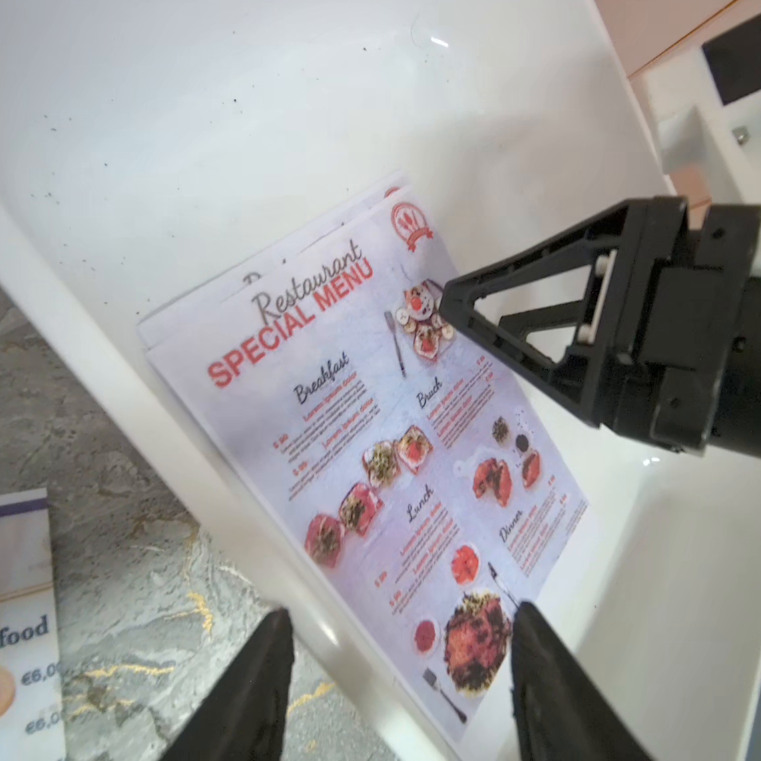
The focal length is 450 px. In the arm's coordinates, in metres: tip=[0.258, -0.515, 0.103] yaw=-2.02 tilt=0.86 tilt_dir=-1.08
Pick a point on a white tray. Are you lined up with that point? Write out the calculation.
White tray: pixel (189, 99)
Spot straight below the gripper: (272, 557)
Error right in the picture ≈ -0.041 m
Error up in the picture ≈ 0.150 m
Picture right, in the arm's axes = (cos(yaw), sin(yaw)) = (cos(-2.02), sin(-2.02)) = (-0.434, -0.901)
Picture up, in the arm's axes = (-sin(yaw), cos(yaw)) = (0.901, -0.434)
Move = error right × picture right + error up × picture up = -0.041 × (-0.434, -0.901) + 0.150 × (0.901, -0.434) = (0.153, -0.028) m
Target = tip + move = (0.258, -0.515) + (0.153, -0.028) = (0.411, -0.543) m
Distance to move = √(0.153² + (-0.028)²) = 0.156 m
Lined up (within 0.02 m)? 0.156 ≥ 0.02, so no
